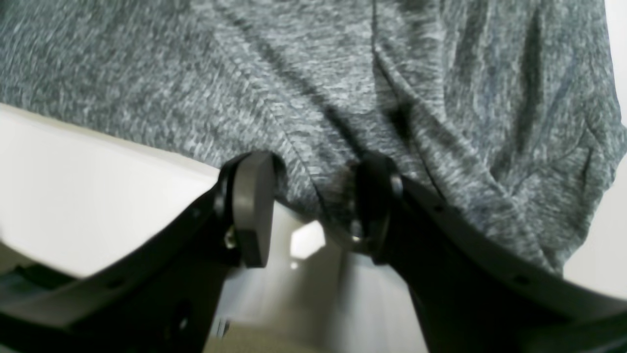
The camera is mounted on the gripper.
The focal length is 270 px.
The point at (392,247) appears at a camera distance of 9.2 centimetres.
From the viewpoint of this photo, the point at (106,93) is 12.7 centimetres away.
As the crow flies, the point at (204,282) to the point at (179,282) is 1.2 centimetres.
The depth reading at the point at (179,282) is 6.5 centimetres.
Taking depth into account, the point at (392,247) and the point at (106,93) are 14.5 centimetres apart.
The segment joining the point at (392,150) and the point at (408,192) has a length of 3.8 centimetres.
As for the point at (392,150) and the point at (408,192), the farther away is the point at (392,150).
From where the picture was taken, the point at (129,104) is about 12.8 centimetres away.
